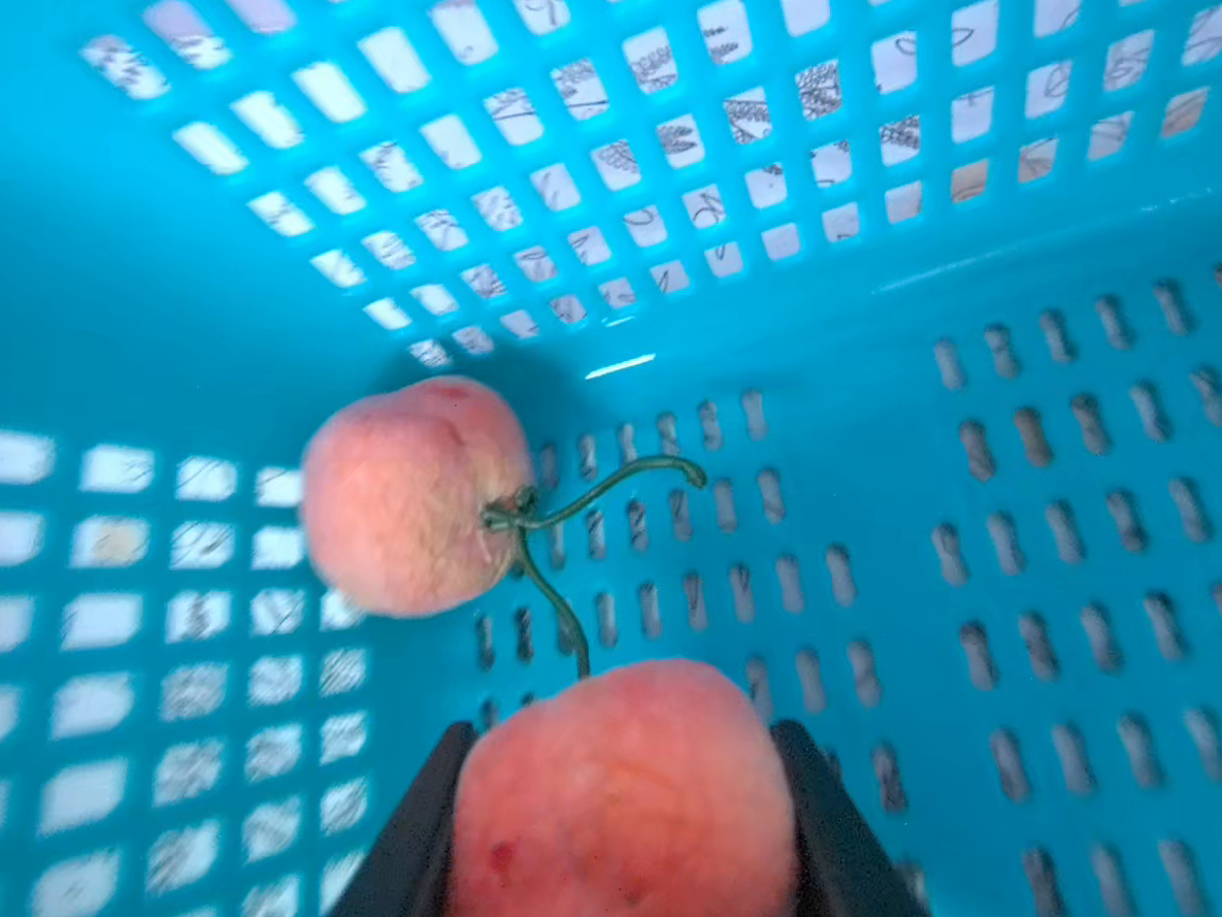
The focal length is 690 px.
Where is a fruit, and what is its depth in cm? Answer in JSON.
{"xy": [621, 890], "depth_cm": 6.7}
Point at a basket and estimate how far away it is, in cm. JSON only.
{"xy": [1041, 176], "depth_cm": 11.6}
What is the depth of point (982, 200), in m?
0.119
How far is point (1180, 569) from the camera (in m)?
0.106
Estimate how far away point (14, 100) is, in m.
0.090
